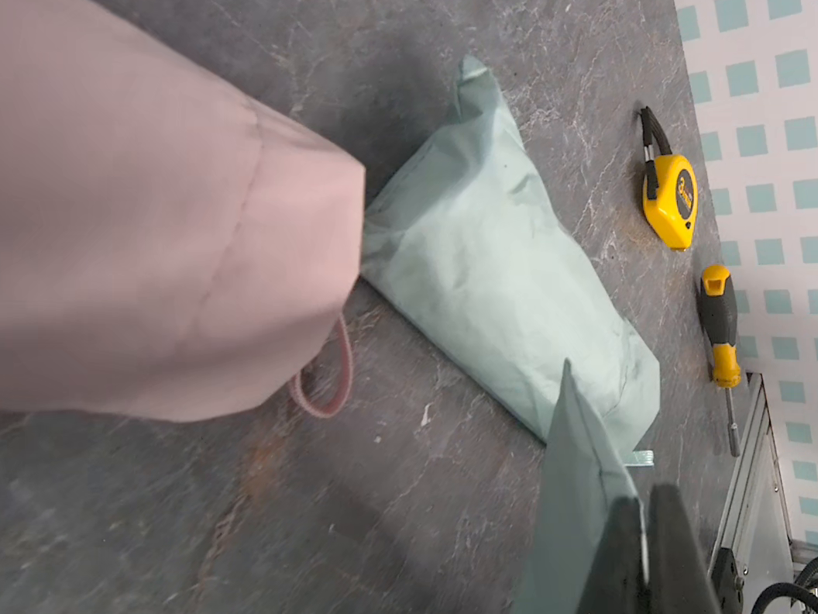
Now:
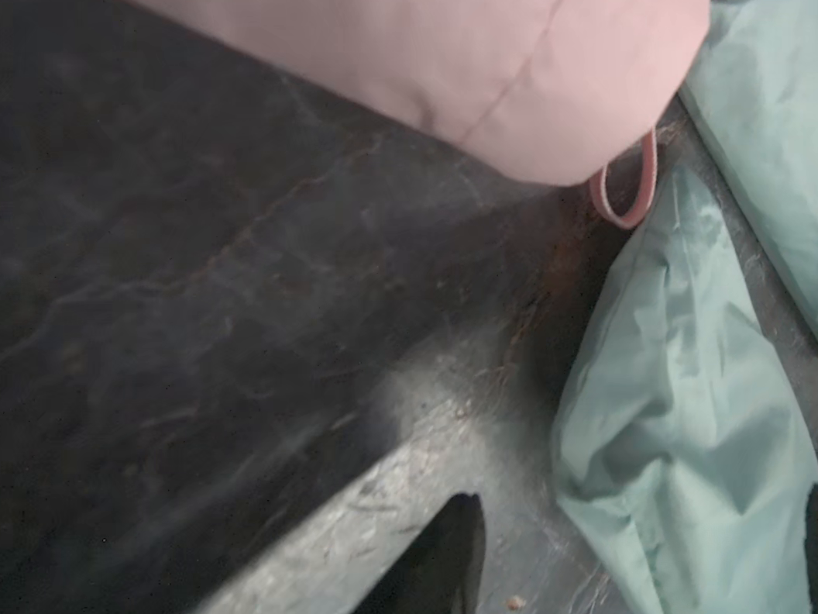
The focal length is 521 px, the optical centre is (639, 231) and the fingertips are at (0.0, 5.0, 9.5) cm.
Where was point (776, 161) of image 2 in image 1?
[466, 328]
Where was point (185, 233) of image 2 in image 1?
out of view
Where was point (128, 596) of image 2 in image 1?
out of view
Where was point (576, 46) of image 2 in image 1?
[228, 320]
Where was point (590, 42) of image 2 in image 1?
[242, 313]
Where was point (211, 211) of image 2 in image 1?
out of view
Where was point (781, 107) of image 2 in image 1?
[458, 290]
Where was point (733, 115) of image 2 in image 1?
[421, 301]
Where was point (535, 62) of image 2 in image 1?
[189, 341]
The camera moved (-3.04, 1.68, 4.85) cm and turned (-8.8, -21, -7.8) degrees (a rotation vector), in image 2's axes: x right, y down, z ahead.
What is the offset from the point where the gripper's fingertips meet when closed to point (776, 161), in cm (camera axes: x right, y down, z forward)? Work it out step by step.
Same point in image 1: (466, 328)
Lens distortion: small
With the camera's turn undone = (466, 328) rotated by (8.8, 21, 7.8) degrees = (658, 233)
Parallax in x = 658 − 776 = -118 px
Pixels from centre = 658 − 639 = 19 px
Depth = (focal length × move right − pixels from centre × move ahead) ÷ parallax = (521 × (-3.04) − 19 × 4.85) ÷ (-118) = (-1583.84 − 92.15) ÷ (-118) = -1675.99 ÷ (-118) = 14.2 cm
Right of the camera = (x − centre x) × depth ÷ focal length = (776 − 639) × 14.2 ÷ 521 = 3.7 cm
Down from the camera = (y − centre y) × depth ÷ focal length = (161 − 231) × 14.2 ÷ 521 = -1.9 cm
From the fingertips = (right, down, depth) − fingertips = (3.7, -1.9, 14.2) − (0.0, 5.0, 9.5) = (3.7, -6.9, 4.7) cm
If I closed now, would that point be between the fingertips? no
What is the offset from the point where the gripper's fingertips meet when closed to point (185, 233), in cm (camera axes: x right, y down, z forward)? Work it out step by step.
Same point in image 1: out of view, so can't triangulate
Estimated depth ≈ 8.1 cm
Right of the camera = (x − centre x) × depth ÷ focal length = (185 − 639) × 8.1 ÷ 521 = -7.1 cm
Down from the camera = (y − centre y) × depth ÷ focal length = (233 − 231) × 8.1 ÷ 521 = 0.0 cm
From the fingertips = (right, down, depth) − fingertips = (-7.1, 0.0, 8.1) − (0.0, 5.0, 9.5) = (-7.1, -5.0, -1.4) cm
If I closed now, would that point be between the fingertips? no
